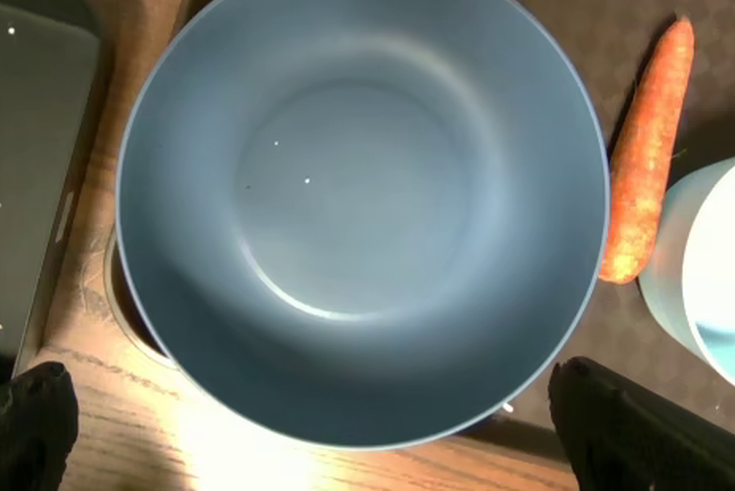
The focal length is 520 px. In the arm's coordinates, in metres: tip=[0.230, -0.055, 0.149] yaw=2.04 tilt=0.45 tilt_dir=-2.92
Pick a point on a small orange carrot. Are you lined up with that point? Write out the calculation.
Small orange carrot: at (640, 164)
Going straight down, the gripper lands at: (271, 267)
Offset right in the image ≈ 0.174 m
Offset up in the image ≈ 0.051 m
Image right, in the arm's axes = (cos(yaw), sin(yaw)) = (cos(2.04), sin(2.04)) = (-0.452, 0.892)
Image up, in the arm's axes = (-sin(yaw), cos(yaw)) = (-0.892, -0.452)
Move = offset right · image right + offset up · image up = 0.174 · (-0.452, 0.892) + 0.051 · (-0.892, -0.452) = (-0.124, 0.132) m
New position = tip + move = (0.230, -0.055) + (-0.124, 0.132) = (0.106, 0.077) m
Length of the move = √((-0.124)² + 0.132²) = 0.181 m
Lined up (within 0.02 m)? 0.181 ≥ 0.02, so no
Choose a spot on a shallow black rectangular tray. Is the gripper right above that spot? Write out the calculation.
Shallow black rectangular tray: at (26, 94)
Going straight down, the gripper lands at: (271, 267)
Offset right in the image ≈ -0.114 m
Offset up in the image ≈ 0.081 m
Image right, in the arm's axes = (cos(yaw), sin(yaw)) = (cos(2.04), sin(2.04)) = (-0.452, 0.892)
Image up, in the arm's axes = (-sin(yaw), cos(yaw)) = (-0.892, -0.452)
Move = offset right · image right + offset up · image up = -0.114 · (-0.452, 0.892) + 0.081 · (-0.892, -0.452) = (-0.021, -0.138) m
New position = tip + move = (0.230, -0.055) + (-0.021, -0.138) = (0.209, -0.193) m
Length of the move = √((-0.021)² + (-0.138)²) = 0.140 m
Lined up (within 0.02 m)? 0.140 ≥ 0.02, so no
